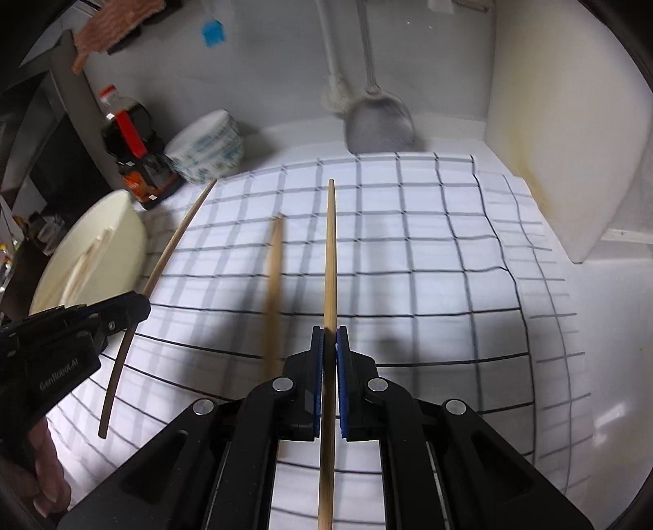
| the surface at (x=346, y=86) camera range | 29 centimetres |
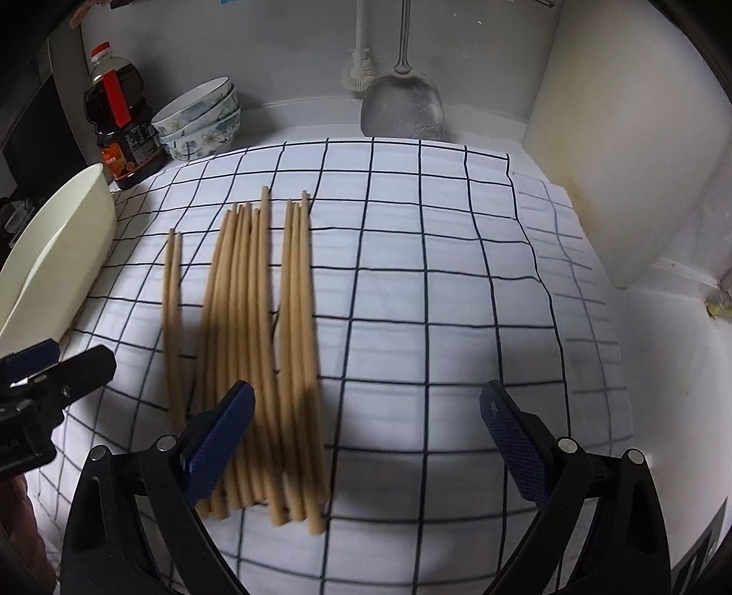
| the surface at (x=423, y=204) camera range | 23 centimetres |
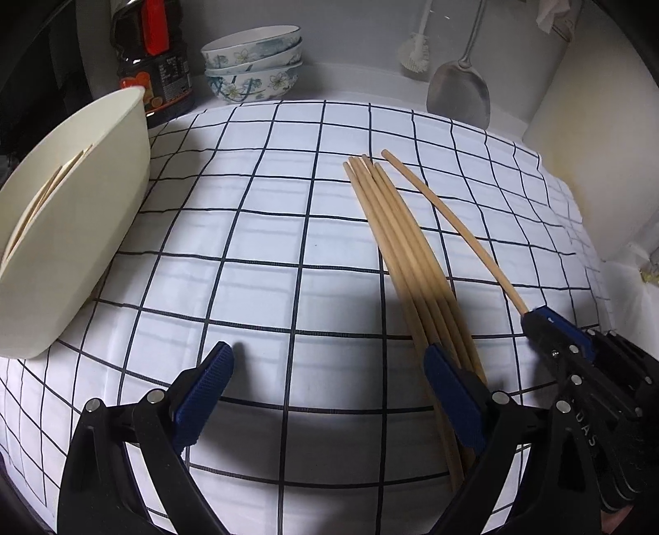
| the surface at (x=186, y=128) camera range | 21 centimetres |
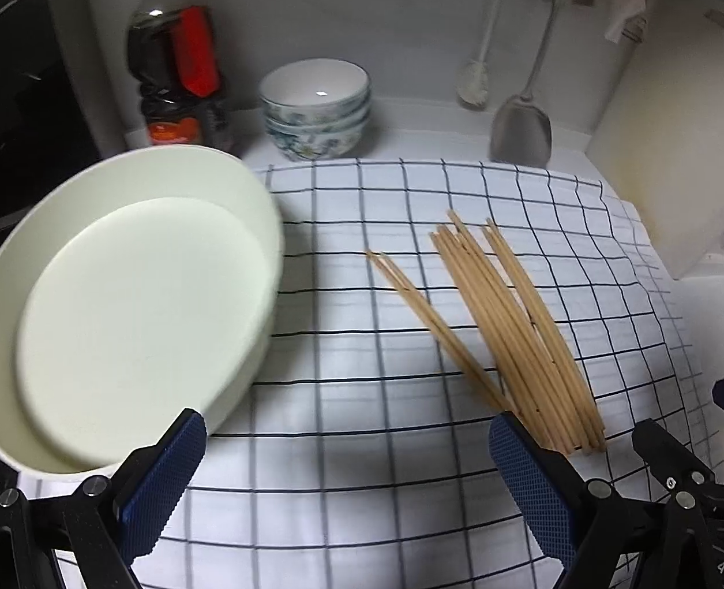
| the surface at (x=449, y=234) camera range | 34 centimetres |
